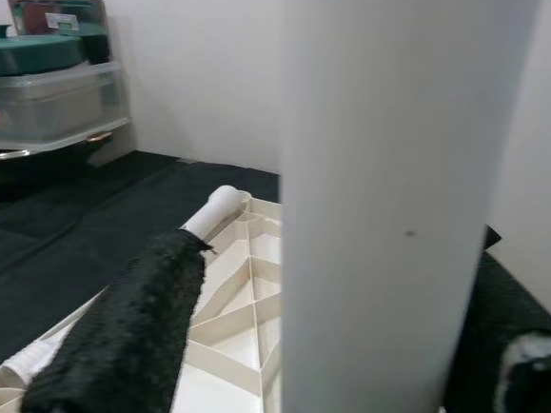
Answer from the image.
how far away is the storage bin at [37, 94] from the camera in this shot
Report lengths in mm.
About 685 millimeters from the camera.

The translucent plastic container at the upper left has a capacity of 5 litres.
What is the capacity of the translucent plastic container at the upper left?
5 litres

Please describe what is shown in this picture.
A large, pale cylindrical object stands in the foreground beside a cream-coloured ribbed plastic piece and a fuzzy black object, with black fabric and plastic containers behind them.

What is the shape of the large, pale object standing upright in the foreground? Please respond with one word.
Cylindrical

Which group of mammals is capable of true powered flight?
Bats

